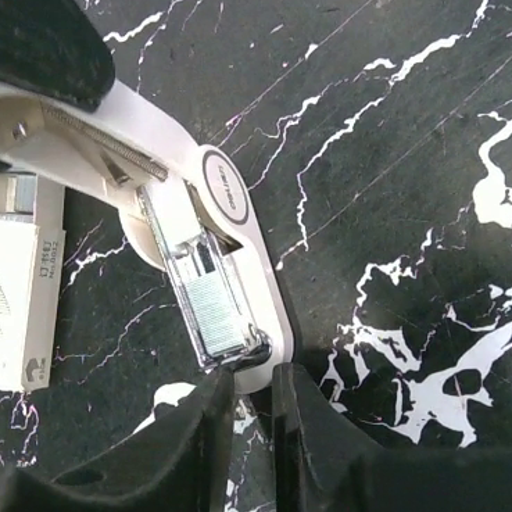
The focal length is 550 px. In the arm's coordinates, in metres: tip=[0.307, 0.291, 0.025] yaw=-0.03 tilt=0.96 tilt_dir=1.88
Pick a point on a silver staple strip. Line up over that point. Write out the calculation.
Silver staple strip: pixel (214, 304)
Going straight down, the gripper lands at: (254, 373)
Error right in the picture: about -0.008 m
Error up in the picture: about 0.018 m
Picture right, in the arm's axes = (cos(yaw), sin(yaw)) = (cos(-0.03), sin(-0.03)) = (1.000, -0.030)
Picture up, in the arm's axes = (-sin(yaw), cos(yaw)) = (0.030, 1.000)
Move = error right * picture right + error up * picture up = -0.008 * (1.000, -0.030) + 0.018 * (0.030, 1.000) = (-0.007, 0.018) m
Target = tip + move = (0.307, 0.291) + (-0.007, 0.018) = (0.300, 0.309) m
Distance to move = sqrt((-0.007)^2 + 0.018^2) = 0.019 m
Lined up before the move (within 0.02 m)? 0.019 < 0.02, so yes
